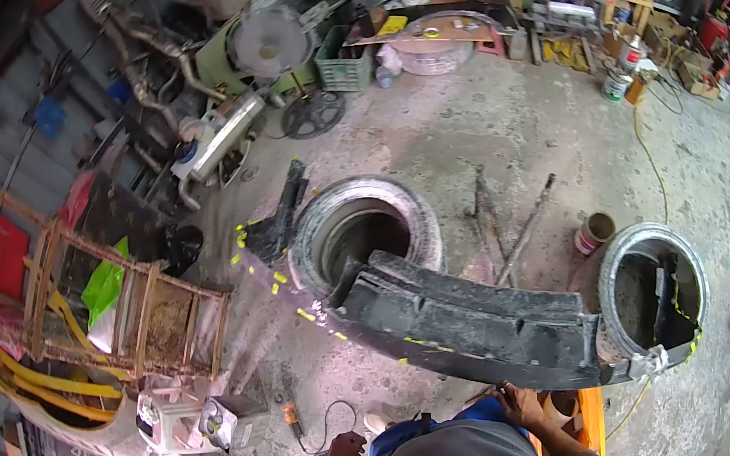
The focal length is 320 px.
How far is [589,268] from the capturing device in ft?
3.357

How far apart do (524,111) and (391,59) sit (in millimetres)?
990

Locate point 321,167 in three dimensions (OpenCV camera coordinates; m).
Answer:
(-0.282, -0.385, 2.028)

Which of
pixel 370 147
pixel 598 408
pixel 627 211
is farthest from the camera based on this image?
pixel 370 147

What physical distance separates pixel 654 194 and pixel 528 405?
5.693 feet

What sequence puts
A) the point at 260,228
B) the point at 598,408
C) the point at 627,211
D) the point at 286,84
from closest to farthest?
the point at 598,408
the point at 260,228
the point at 627,211
the point at 286,84

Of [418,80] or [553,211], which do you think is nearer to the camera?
[553,211]

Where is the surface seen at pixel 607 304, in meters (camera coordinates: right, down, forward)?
(0.821, 0.263, 0.841)

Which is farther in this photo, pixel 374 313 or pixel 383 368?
pixel 383 368

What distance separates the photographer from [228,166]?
2206 mm

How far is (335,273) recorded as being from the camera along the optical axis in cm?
163.4

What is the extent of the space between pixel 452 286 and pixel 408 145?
3.750 feet

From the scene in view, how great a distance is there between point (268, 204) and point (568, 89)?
7.521 ft

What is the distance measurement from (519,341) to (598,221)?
93.3cm

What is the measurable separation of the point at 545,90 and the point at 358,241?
1.667 meters

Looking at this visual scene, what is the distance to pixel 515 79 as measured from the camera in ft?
6.299

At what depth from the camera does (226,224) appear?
211.9cm

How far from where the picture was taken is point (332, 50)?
2.179 meters

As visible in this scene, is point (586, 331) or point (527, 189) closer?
point (586, 331)

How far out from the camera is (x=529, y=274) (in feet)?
4.582

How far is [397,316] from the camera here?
0.994m

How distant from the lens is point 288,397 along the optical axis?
4.705ft

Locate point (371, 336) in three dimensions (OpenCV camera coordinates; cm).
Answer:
(1.3, 29.0, 82.0)
